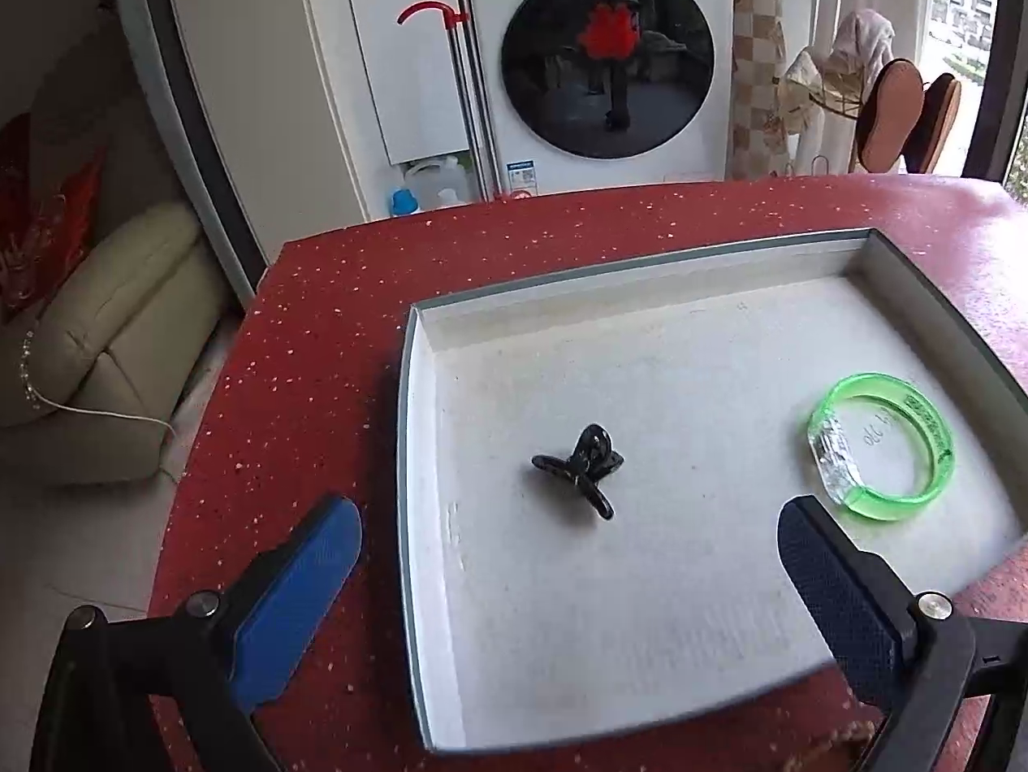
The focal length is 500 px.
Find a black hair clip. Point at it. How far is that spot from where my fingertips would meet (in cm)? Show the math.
Where the fingertips would meet: at (566, 484), depth ≈ 13.1 cm
Black hair clip: at (580, 467), depth ≈ 20.0 cm
Ahead = object depth − fingertip depth = 20.0 − 13.1 = 6.9 cm
Right of the fingertips ≈ 0.6 cm
Down from the fingertips ≈ 1.1 cm
Straight-line distance = √(ahead² + right² + down²) = √(6.9² + 0.6² + 1.1²) = 7.0 cm
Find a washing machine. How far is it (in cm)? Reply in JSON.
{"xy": [602, 41], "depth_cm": 96.0}
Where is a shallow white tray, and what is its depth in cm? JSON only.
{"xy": [430, 611], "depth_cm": 16.0}
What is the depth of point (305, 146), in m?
0.78
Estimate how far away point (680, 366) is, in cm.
25.3
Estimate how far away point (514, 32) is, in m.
0.93
